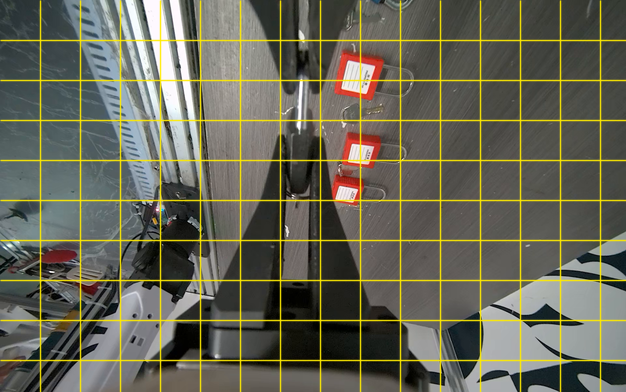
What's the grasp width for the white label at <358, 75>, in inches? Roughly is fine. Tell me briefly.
Just about 1 in.
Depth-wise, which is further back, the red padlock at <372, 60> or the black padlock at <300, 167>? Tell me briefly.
It's the red padlock.
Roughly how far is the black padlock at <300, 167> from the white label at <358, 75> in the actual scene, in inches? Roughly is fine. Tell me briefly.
Just about 8 in.
